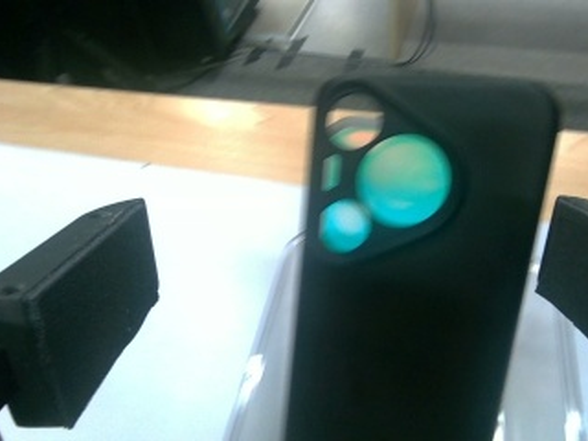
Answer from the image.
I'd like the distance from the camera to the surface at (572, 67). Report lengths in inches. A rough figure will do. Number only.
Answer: 56
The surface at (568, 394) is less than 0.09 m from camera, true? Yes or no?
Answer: no
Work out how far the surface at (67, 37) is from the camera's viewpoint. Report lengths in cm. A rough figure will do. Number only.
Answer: 135
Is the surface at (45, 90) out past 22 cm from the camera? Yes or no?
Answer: yes
